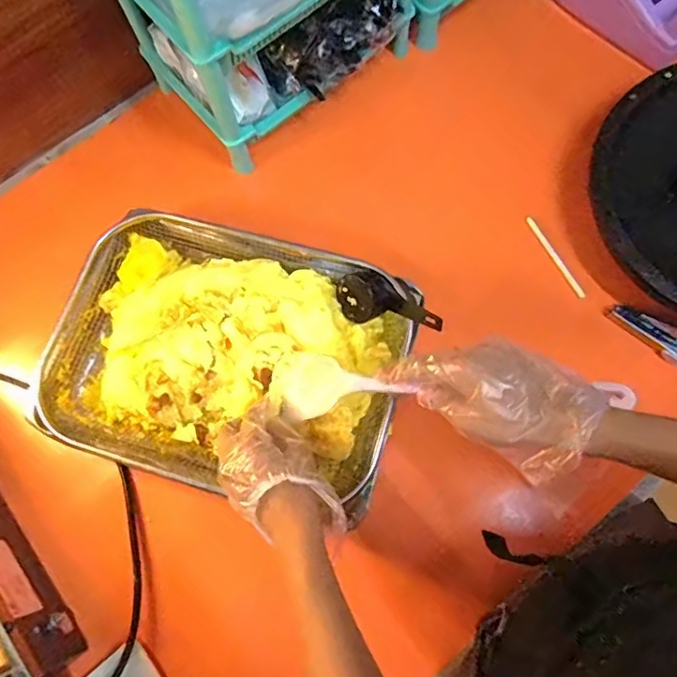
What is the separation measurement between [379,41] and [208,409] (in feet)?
1.582

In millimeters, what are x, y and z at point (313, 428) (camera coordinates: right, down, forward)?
(-25, 90, 554)

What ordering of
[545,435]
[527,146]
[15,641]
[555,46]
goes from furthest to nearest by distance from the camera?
[527,146] > [555,46] > [15,641] > [545,435]

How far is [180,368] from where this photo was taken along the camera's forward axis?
0.599 metres

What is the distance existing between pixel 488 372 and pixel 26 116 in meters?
0.674

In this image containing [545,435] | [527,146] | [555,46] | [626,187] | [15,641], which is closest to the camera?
[545,435]

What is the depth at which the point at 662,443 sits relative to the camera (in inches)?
15.79

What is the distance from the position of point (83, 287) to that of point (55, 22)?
0.336 m

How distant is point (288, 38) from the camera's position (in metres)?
0.650

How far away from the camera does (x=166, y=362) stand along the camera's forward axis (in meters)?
0.602

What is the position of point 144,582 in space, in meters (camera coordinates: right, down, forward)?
(-0.207, 0.261, 0.587)

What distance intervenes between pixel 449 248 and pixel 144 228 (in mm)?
575

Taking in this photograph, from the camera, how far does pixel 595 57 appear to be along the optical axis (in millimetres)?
771

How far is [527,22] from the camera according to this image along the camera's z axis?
2.644 feet

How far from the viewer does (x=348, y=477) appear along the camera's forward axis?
0.578 meters

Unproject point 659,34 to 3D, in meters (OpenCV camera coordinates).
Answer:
(0.409, -0.387, 0.700)

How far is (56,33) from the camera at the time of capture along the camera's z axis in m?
0.679

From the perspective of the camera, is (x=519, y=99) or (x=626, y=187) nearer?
(x=626, y=187)

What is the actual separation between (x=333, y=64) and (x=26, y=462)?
2.012ft

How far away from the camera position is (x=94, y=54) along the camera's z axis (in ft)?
2.337

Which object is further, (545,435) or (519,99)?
(519,99)

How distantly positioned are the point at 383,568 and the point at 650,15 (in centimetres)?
74.6

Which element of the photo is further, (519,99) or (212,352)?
(519,99)
